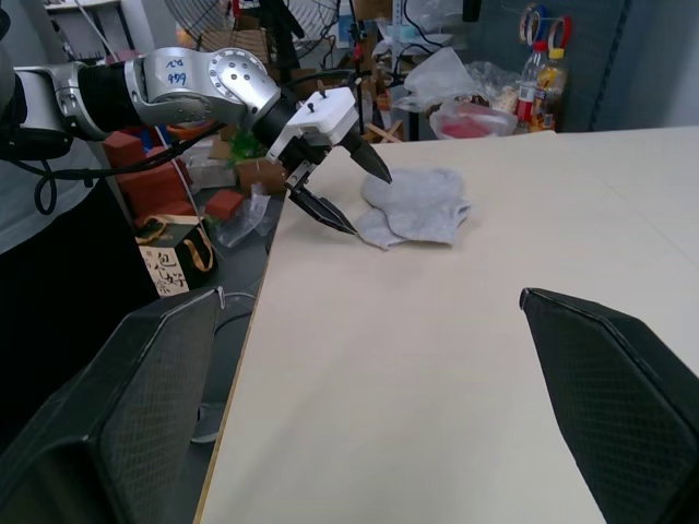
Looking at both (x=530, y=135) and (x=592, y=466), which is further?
(x=530, y=135)

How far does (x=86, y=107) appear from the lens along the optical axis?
1.171ft

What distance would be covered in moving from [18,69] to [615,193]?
1.893 ft

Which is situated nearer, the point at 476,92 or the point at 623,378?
the point at 623,378

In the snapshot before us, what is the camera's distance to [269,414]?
275mm

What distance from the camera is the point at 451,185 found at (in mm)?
503

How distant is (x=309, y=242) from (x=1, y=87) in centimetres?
27.0

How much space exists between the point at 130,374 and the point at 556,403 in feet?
0.267

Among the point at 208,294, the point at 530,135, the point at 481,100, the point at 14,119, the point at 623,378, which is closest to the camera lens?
the point at 623,378

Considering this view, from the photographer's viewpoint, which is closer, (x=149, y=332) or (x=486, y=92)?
(x=149, y=332)

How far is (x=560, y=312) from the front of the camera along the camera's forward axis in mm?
86

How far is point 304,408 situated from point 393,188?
303mm

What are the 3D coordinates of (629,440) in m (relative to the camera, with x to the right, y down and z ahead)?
(0.043, 0.028, 0.066)

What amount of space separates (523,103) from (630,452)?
105.3 centimetres

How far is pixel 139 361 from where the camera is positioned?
64 mm

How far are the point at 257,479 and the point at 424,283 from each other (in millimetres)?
204

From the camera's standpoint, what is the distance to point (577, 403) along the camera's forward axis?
80 millimetres

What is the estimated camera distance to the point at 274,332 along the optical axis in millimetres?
338

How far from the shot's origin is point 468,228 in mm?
430

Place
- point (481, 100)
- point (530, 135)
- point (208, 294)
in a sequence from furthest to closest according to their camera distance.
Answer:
point (481, 100) > point (530, 135) > point (208, 294)

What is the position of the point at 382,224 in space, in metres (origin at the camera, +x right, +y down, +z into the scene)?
(0.034, -0.037, 0.449)

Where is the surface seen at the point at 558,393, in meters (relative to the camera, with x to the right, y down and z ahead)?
(0.043, 0.028, 0.088)

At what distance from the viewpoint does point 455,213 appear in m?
0.447
